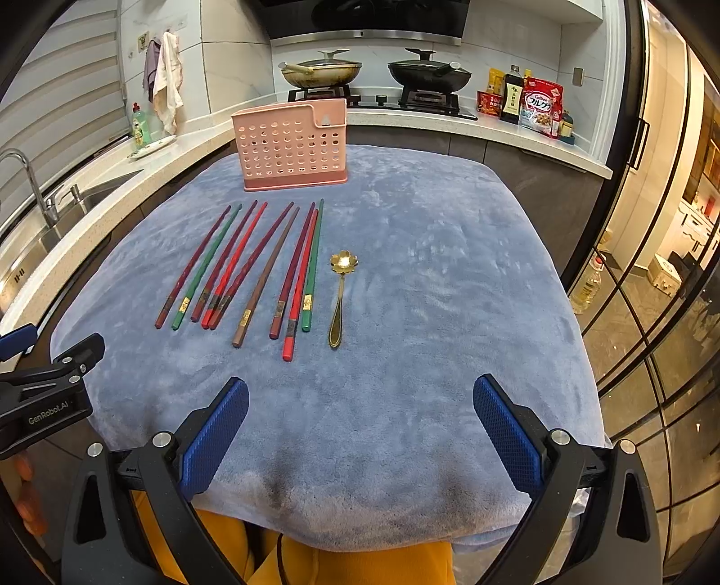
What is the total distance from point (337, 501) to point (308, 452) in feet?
0.133

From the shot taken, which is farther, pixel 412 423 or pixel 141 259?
pixel 141 259

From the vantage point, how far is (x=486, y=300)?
0.270m

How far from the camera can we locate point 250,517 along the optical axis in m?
0.137

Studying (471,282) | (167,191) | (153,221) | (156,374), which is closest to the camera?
(156,374)

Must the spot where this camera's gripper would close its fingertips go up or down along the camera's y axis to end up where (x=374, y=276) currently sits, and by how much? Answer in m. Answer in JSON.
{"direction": "up", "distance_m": 0.063}

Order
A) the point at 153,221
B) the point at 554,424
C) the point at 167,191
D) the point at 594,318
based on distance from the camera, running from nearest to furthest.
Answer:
the point at 554,424, the point at 153,221, the point at 167,191, the point at 594,318

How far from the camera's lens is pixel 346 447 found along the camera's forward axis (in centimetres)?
17.5

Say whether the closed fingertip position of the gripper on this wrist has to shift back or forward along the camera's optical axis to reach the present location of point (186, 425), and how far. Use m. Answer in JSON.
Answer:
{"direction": "back", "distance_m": 0.057}

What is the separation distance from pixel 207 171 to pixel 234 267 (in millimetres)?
430

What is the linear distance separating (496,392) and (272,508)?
16.0cm

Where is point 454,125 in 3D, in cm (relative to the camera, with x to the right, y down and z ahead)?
(27.8, -53.2, 68.3)

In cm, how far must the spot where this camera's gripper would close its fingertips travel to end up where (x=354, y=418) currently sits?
7.8

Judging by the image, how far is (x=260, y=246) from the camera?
319 millimetres

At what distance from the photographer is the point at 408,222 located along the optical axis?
36.4 cm

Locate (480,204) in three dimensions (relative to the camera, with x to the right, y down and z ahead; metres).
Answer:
(0.196, -0.162, 0.412)

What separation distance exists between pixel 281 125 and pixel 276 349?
1.122ft

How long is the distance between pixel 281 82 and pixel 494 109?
1.048 m

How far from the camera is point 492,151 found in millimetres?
728

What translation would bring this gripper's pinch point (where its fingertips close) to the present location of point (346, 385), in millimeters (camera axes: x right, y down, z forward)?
(-13, 28, 80)

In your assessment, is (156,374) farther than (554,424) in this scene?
Yes

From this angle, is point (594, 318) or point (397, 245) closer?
point (397, 245)

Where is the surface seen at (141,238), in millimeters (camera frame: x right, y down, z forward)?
(-374, -109, 355)

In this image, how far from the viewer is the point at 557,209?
2.668 feet

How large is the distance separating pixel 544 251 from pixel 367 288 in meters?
0.269

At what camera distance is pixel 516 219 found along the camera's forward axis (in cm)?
38.3

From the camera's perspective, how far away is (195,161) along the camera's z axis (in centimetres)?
56.7
